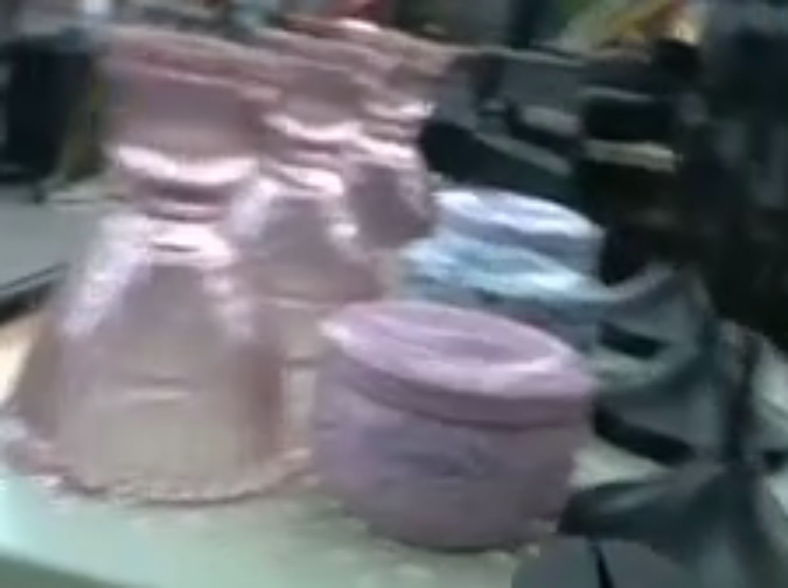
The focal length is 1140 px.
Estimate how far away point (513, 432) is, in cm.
23.2
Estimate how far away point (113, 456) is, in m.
0.24
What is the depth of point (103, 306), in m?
0.24
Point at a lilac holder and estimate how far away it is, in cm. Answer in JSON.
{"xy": [453, 414], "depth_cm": 23.2}
